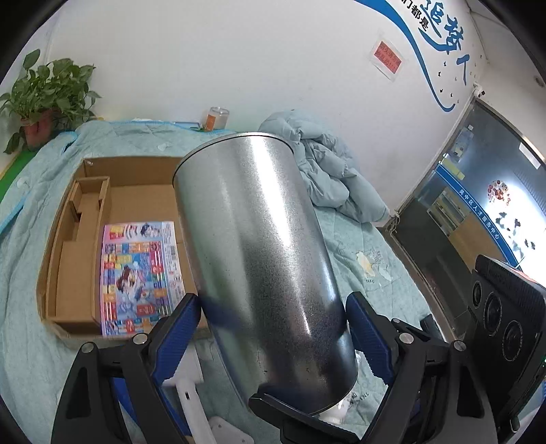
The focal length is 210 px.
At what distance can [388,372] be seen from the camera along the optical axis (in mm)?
63

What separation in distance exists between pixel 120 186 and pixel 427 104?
2127 millimetres

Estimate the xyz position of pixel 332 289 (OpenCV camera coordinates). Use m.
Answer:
(0.034, 0.029, 0.114)

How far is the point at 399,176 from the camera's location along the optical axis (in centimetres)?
185.1

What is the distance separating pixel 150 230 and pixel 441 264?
2.84m

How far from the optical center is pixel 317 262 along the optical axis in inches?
4.40

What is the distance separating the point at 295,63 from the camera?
0.75 m

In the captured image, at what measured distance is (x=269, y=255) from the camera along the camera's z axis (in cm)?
10.1

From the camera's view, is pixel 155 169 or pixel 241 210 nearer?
pixel 241 210

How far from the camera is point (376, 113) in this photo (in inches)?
45.15

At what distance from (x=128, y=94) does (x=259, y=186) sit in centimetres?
95.6

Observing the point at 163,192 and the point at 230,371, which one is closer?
the point at 230,371

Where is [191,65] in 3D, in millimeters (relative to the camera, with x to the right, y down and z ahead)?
(-340, -718, 606)

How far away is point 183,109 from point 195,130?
139 mm

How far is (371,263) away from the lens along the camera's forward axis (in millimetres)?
586

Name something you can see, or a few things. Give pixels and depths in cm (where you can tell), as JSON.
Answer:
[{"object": "open cardboard box", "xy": [85, 239]}, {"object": "colourful flat pack", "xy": [140, 273], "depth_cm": 27.2}, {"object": "potted plant", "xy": [41, 99]}, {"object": "crumpled blue jacket", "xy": [334, 174], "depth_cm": 64.5}, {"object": "large shiny metal cylinder", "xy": [263, 260], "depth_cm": 10.0}, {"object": "jar", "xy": [217, 118], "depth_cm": 77.1}]

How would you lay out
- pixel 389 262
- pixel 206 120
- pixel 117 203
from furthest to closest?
pixel 206 120, pixel 389 262, pixel 117 203

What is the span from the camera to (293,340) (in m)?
0.10
